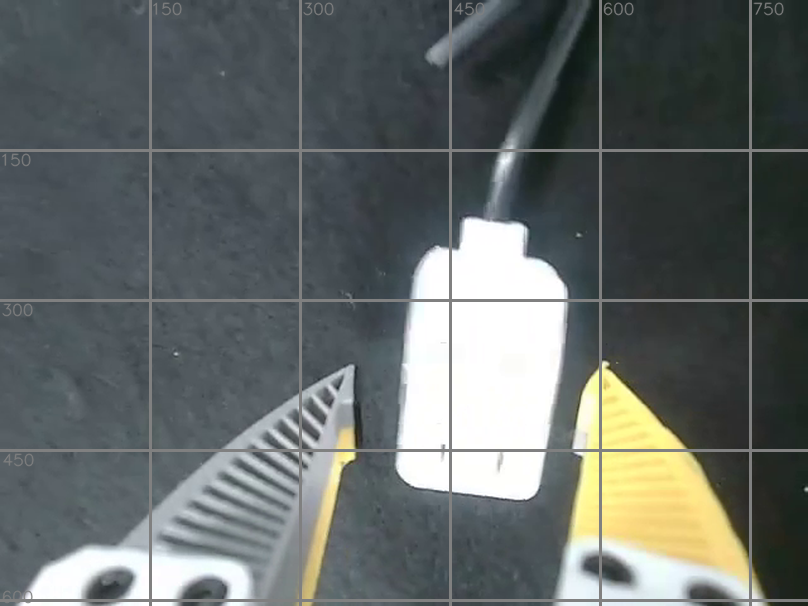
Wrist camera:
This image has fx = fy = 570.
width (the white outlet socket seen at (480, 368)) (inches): 1.2
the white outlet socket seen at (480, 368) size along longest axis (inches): 2.2
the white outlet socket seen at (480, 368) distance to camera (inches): 4.5
